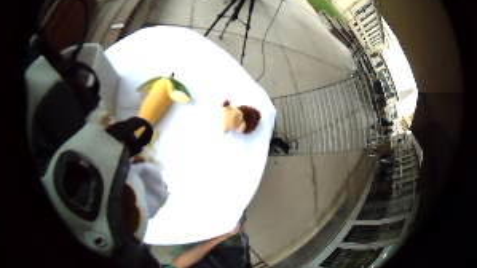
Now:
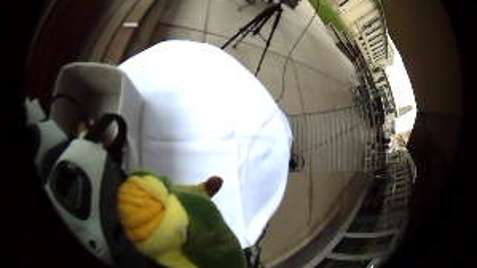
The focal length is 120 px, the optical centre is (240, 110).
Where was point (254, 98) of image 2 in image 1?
[223, 69]
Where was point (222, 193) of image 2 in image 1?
[190, 165]
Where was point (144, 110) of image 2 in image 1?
[119, 85]
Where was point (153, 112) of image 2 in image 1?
[128, 87]
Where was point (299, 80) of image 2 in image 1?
[291, 66]
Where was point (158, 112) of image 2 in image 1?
[131, 86]
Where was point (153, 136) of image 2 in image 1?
[126, 107]
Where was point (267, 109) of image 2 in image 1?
[238, 79]
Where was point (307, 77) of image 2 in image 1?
[300, 63]
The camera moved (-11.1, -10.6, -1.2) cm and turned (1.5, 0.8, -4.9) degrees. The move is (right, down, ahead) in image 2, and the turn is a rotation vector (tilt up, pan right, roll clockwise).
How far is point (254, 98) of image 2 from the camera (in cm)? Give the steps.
Match in image 1: (223, 69)
Lens distortion: small
Corrected for the turn = (223, 69) rotated by (-1.5, -0.8, 4.9) degrees = (225, 71)
Disparity in x = 225 - 254 = -29 px
Pixels from centre = 225 - 240 = -15 px
Depth = (focal length · move right - pixels from centre · move ahead) / disparity = (120 · (-11.1) - (-15) · (-1.2)) / (-29) = (-1332 - 18) / (-29) = -1350 / (-29) = 46.6 cm
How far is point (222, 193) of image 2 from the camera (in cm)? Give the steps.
Match in image 1: (190, 165)
Lens distortion: too large to triangulate
Depth by eye ≈ 33.6 cm
